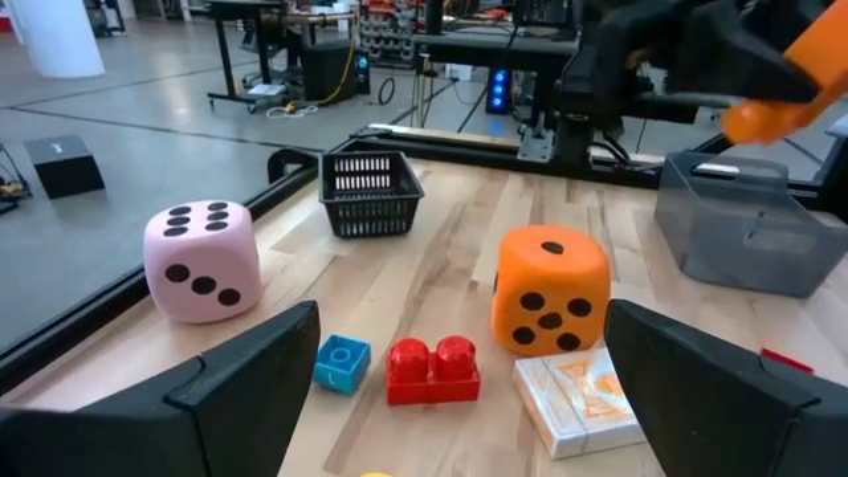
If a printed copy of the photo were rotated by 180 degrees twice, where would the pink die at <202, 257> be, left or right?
left

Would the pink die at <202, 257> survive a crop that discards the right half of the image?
yes

